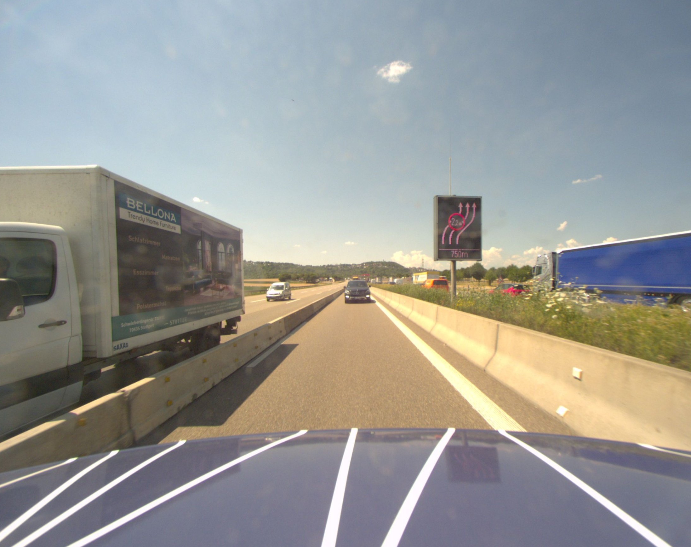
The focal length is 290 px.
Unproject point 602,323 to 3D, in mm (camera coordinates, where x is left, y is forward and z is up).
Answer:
(-4184, 4471, -810)

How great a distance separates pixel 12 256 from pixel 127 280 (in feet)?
3.56

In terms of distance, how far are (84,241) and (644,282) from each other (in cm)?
2088

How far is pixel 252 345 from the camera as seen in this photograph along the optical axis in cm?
616

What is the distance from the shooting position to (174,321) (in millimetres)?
4761

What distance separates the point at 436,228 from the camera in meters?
10.8

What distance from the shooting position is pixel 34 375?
9.23 feet

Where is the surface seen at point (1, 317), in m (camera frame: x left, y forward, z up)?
(3.27, 2.83, -0.43)

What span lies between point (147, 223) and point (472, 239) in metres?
10.3

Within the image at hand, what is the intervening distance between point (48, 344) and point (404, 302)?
12.0 meters

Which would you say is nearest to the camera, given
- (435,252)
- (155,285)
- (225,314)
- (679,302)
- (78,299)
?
(78,299)

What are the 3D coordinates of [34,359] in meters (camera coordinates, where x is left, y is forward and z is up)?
(2.98, 2.84, -0.83)

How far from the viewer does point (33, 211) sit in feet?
12.0

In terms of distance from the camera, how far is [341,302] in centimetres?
2391

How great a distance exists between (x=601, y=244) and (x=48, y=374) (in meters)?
22.9

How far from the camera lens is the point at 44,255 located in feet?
10.1

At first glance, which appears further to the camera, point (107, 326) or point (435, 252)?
point (435, 252)

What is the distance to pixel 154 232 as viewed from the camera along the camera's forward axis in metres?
4.38

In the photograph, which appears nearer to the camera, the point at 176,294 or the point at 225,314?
the point at 176,294

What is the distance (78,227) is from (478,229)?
11088 millimetres

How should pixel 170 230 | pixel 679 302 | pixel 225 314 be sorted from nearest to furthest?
pixel 170 230 < pixel 225 314 < pixel 679 302

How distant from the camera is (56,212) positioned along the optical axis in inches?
143

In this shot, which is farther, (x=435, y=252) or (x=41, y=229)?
(x=435, y=252)
